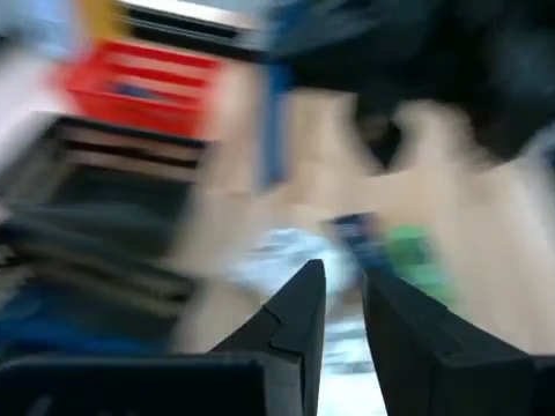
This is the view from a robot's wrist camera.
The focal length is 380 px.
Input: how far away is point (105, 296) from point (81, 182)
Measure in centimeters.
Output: 14 centimetres
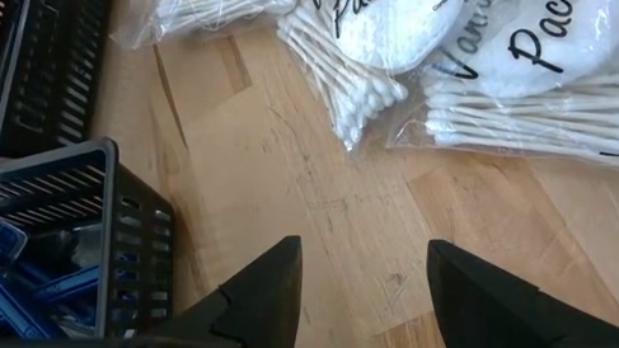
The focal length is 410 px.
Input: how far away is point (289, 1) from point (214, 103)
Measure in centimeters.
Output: 6 centimetres
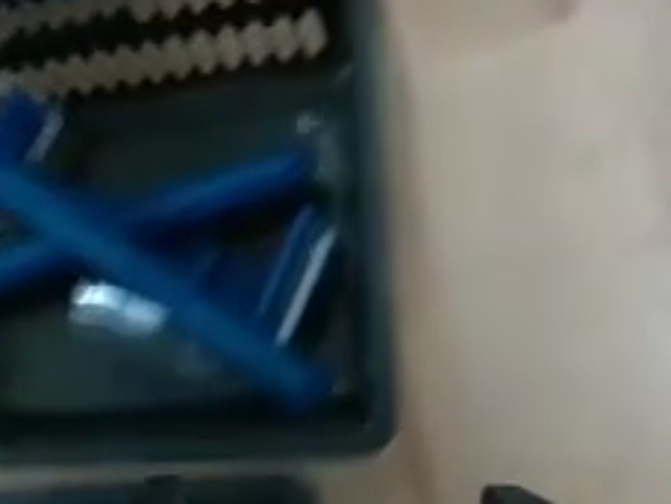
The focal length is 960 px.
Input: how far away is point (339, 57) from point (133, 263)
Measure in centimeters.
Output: 7 centimetres
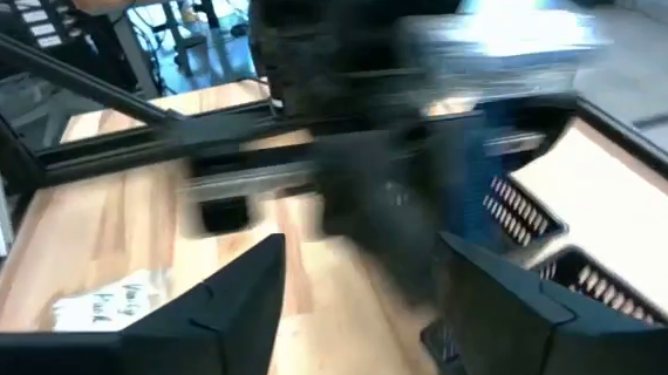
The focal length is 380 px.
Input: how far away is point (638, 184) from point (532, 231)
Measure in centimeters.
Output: 18 centimetres
